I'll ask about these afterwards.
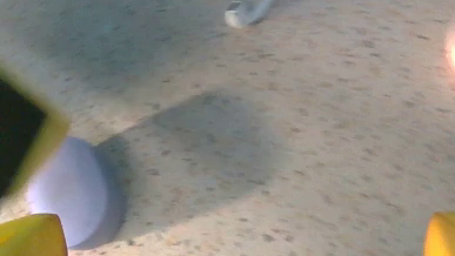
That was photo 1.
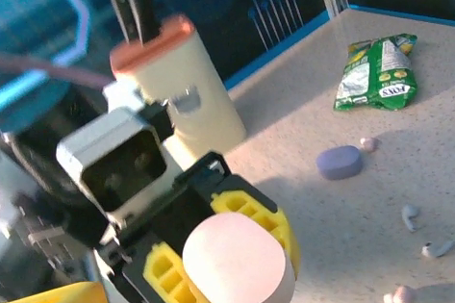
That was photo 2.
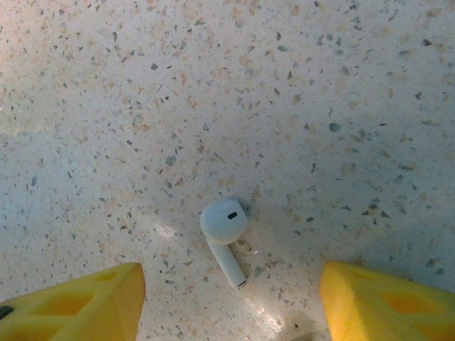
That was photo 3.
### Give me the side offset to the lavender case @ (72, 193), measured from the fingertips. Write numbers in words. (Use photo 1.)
eight centimetres left

